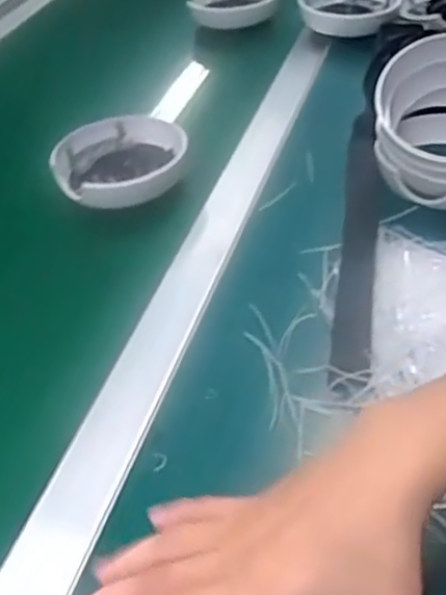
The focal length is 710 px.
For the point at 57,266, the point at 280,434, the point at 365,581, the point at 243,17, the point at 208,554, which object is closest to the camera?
the point at 365,581

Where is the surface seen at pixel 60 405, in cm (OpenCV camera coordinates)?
(-25.1, 16.5, 111.1)

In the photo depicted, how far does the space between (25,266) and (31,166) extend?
152 mm

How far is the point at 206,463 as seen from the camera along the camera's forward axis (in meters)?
0.411

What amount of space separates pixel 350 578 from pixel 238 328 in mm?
226

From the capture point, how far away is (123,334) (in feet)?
3.689

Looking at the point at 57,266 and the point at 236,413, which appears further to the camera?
the point at 57,266

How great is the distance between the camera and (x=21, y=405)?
42.94 inches

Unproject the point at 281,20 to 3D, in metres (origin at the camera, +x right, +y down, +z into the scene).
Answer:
(0.074, -0.348, 0.864)

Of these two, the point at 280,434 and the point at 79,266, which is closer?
the point at 280,434

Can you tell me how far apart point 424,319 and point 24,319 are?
727 mm

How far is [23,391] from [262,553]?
2.781 ft

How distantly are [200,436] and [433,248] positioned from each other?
226 mm

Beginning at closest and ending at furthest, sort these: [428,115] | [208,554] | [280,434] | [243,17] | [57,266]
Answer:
1. [208,554]
2. [280,434]
3. [428,115]
4. [243,17]
5. [57,266]

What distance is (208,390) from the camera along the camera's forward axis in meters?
0.453

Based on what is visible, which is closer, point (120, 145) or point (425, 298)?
point (425, 298)

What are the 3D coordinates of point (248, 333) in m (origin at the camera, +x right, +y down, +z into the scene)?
(0.017, 0.024, 0.486)

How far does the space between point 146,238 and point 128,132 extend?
44.0cm

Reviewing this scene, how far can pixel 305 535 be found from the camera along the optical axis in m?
0.297

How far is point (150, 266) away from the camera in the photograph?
109.4 centimetres

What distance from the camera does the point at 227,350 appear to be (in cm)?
47.6

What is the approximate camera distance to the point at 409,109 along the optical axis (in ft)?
2.013

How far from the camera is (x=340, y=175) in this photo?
64.7 centimetres
